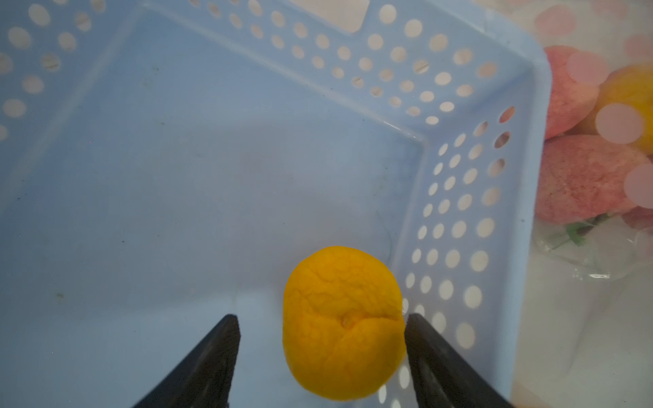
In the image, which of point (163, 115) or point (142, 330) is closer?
point (142, 330)

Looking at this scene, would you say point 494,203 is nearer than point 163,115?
Yes

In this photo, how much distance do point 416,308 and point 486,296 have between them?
0.041 m

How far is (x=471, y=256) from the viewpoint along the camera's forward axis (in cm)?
11.0

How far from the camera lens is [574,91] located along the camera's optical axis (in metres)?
0.149

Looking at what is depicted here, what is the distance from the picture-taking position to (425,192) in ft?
0.542

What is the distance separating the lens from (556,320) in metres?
0.176

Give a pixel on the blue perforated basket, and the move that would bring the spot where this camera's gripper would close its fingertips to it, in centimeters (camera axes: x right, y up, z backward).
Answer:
(536, 141), offset (9.6, 7.4, -0.8)

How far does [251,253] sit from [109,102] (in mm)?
128

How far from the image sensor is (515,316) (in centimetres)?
8.6

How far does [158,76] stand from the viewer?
15.6cm

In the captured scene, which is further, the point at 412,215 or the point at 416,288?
the point at 412,215

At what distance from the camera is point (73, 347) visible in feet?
0.398

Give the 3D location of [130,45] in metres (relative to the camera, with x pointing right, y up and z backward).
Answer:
(-0.132, 0.098, -0.156)

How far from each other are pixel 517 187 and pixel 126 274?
0.679ft

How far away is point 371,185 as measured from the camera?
0.169 meters

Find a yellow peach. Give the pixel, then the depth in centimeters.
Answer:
(342, 325), 9.7 centimeters

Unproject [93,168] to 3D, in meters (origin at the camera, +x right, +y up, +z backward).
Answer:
(-0.139, 0.017, -0.138)

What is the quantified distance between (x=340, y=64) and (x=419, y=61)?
48 millimetres
